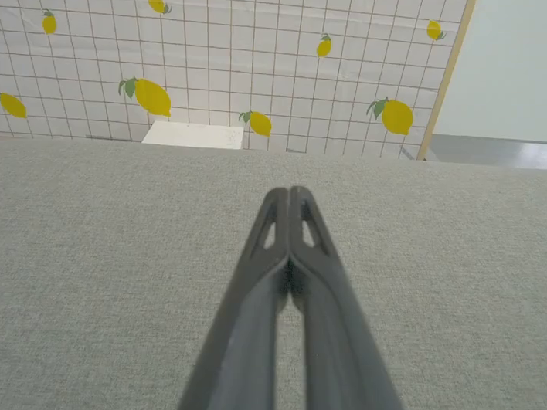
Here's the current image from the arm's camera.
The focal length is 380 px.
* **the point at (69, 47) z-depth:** 31.8 inches
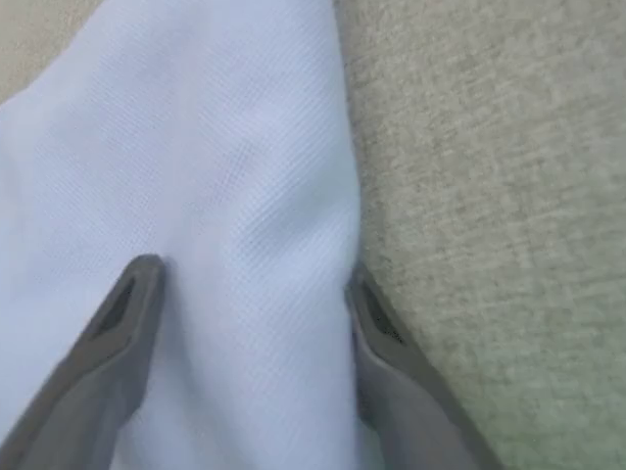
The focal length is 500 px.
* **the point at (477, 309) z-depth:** 3.3 inches
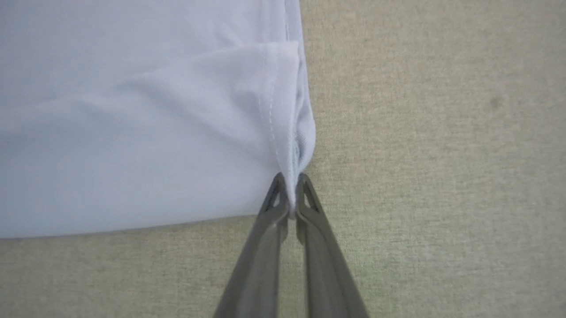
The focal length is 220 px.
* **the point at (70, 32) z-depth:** 6.7 inches
